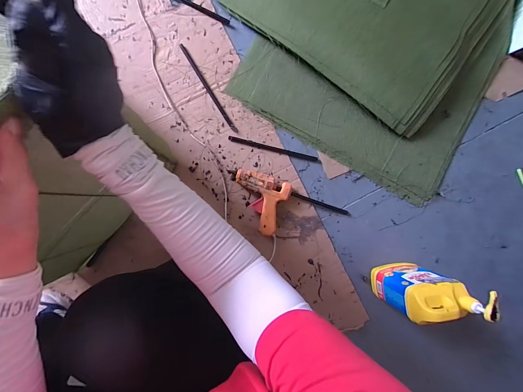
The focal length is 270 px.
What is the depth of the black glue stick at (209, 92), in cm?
75.9
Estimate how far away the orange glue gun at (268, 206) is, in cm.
76.4
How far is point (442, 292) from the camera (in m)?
0.67
